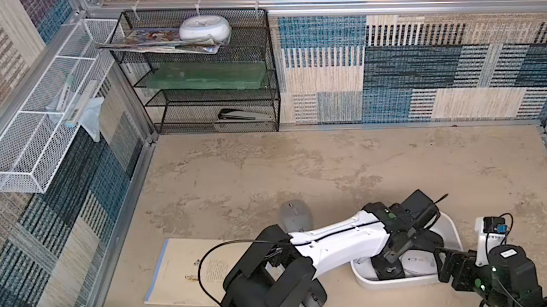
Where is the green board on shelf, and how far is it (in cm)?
(204, 76), 98.6 cm
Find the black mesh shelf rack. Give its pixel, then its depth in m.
(200, 70), 1.090 m
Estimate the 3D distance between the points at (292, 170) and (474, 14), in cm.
60.0
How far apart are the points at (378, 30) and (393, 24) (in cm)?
3.9
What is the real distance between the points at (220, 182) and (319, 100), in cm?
35.8
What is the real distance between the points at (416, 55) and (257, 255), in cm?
74.4
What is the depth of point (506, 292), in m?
0.644
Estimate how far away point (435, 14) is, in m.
1.008
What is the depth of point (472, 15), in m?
1.008
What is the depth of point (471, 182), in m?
1.117
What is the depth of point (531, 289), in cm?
65.0
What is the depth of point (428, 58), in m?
1.109
